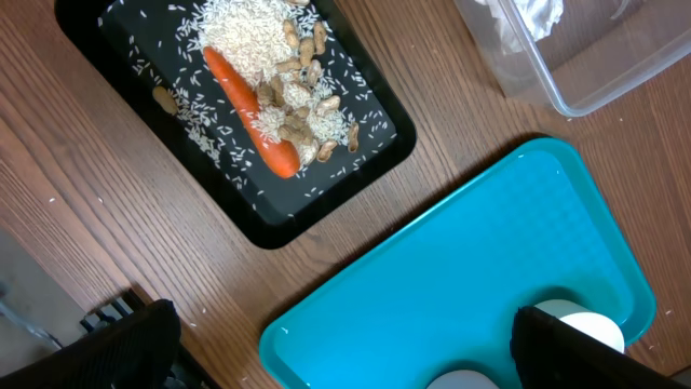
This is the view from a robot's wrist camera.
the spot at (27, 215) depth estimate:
34.7 cm
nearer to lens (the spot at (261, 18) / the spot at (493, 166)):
the spot at (261, 18)
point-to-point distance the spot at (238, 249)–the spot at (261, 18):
22.6 cm
